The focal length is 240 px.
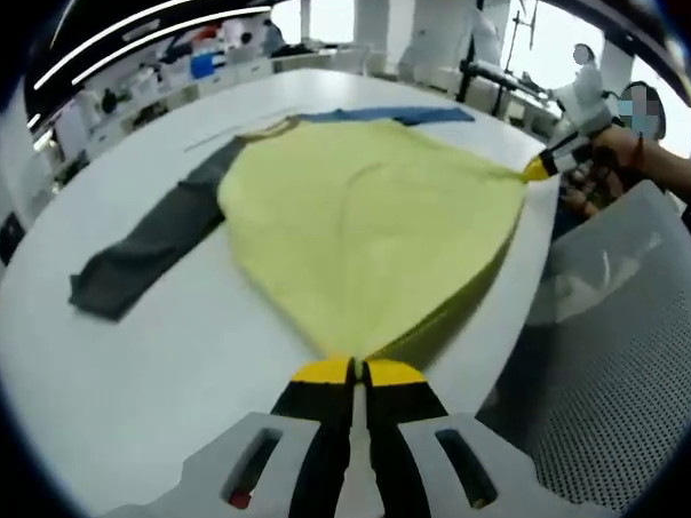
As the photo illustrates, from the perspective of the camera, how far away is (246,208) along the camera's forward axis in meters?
0.237

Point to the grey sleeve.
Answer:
(140, 244)

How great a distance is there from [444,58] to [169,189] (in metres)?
5.059

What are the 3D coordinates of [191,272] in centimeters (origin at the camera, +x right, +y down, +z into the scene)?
(-14.5, 1.3, 19.6)

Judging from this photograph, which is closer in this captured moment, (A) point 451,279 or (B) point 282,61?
(A) point 451,279

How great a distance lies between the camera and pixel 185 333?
16.0 cm

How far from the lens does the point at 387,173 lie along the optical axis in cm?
28.4

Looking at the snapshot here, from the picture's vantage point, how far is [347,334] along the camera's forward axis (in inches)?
6.11

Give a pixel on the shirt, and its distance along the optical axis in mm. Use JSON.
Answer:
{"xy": [364, 216], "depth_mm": 234}

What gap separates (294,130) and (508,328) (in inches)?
16.24

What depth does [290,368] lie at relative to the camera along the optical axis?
0.150 m

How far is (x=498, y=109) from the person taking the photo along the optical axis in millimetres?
1326

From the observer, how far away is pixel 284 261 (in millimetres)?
196

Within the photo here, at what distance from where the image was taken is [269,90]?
0.630 meters

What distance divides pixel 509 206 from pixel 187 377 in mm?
379

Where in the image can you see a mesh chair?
[621, 375]

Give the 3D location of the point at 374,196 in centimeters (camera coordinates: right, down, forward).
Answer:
(3.1, -6.7, 25.3)

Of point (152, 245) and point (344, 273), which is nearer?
point (344, 273)

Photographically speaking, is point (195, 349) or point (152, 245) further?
point (152, 245)

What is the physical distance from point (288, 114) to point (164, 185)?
0.297m
